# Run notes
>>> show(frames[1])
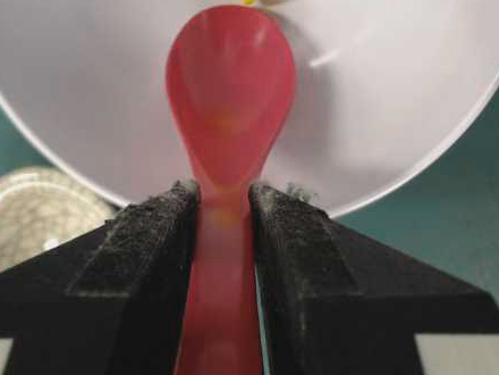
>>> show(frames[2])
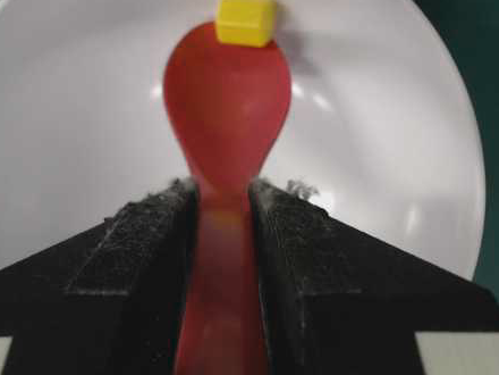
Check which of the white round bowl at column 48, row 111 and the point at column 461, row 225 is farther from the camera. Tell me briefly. The white round bowl at column 48, row 111, I'd say.
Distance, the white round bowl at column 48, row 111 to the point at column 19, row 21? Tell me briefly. It comes to 0.034 m.
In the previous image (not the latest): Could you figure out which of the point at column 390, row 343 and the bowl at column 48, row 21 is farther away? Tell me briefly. I think the bowl at column 48, row 21.
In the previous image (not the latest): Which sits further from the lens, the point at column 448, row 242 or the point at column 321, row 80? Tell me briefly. The point at column 448, row 242.
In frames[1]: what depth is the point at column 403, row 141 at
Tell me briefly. 0.191 m.
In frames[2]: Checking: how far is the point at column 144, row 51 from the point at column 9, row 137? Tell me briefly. My estimate is 0.052 m.
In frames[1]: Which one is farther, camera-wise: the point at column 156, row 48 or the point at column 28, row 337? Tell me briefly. The point at column 156, row 48 is more distant.
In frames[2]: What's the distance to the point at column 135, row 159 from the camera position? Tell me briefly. That's 0.256 m.
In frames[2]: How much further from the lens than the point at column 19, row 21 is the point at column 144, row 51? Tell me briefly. Just about 0.034 m.
